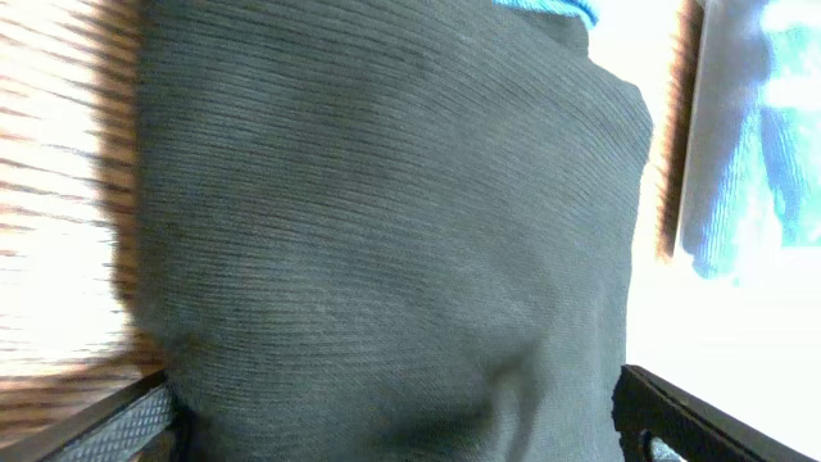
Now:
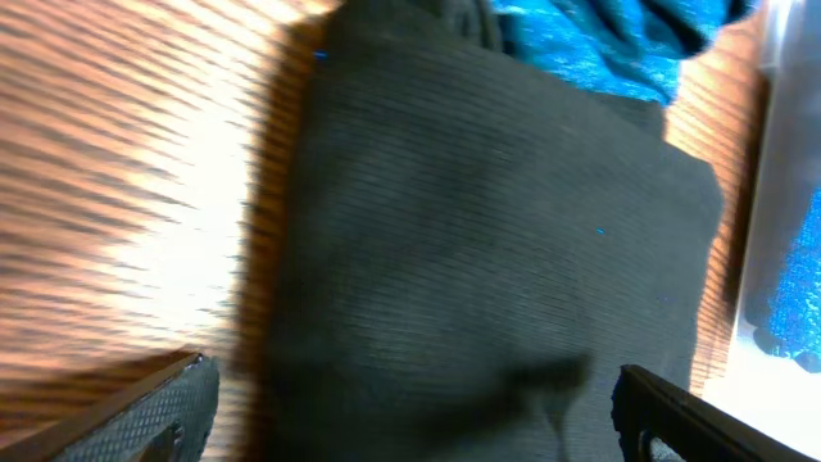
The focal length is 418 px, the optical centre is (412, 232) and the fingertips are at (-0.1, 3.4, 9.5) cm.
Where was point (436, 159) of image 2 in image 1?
[308, 81]
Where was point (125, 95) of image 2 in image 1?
out of view
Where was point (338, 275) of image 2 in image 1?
[199, 229]
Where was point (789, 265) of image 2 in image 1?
[722, 192]
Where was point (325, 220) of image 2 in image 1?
[178, 164]
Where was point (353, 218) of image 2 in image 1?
[212, 160]
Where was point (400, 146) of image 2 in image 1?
[261, 67]
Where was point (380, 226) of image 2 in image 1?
[246, 166]
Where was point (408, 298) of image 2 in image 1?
[287, 249]
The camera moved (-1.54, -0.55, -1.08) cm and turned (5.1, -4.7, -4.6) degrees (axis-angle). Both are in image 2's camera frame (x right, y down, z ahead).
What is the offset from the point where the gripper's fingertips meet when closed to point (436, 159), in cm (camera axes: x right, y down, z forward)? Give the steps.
Match in image 1: (308, 81)
Lens distortion: small
With the camera's turn undone = (308, 81) rotated by (-5.1, 4.7, 4.6) degrees = (356, 118)
Shift in x = 356 - 436 = -80 px
Pixels from centre = 356 - 412 = -56 px
Depth = (focal length * move right - pixels from centre * move ahead) / shift = (418 * (-1.54) - (-56) * (-1.08)) / (-80) = (-643.72 - 60.48) / (-80) = -704.2 / (-80) = 8.8 cm
Right of the camera = (x - centre x) * depth / focal length = (436 - 412) * 8.8 / 418 = 0.5 cm
Down from the camera = (y - centre y) * depth / focal length = (159 - 232) * 8.8 / 418 = -1.5 cm
Offset = (right, down, depth) - fingertips = (0.5, -1.5, 8.8) - (-0.1, 3.4, 9.5) = (0.6, -4.9, -0.7) cm
Between the fingers? no
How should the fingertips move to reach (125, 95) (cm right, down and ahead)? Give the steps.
Match in image 1: out of view, so can't triangulate
Depth ≈ 8.4 cm
Right of the camera = (x - centre x) * depth / focal length = (125 - 412) * 8.4 / 418 = -5.8 cm
Down from the camera = (y - centre y) * depth / focal length = (95 - 232) * 8.4 / 418 = -2.8 cm
Offset = (right, down, depth) - fingertips = (-5.8, -2.8, 8.4) - (-0.1, 3.4, 9.5) = (-5.7, -6.2, -1.1) cm
Between the fingers? no
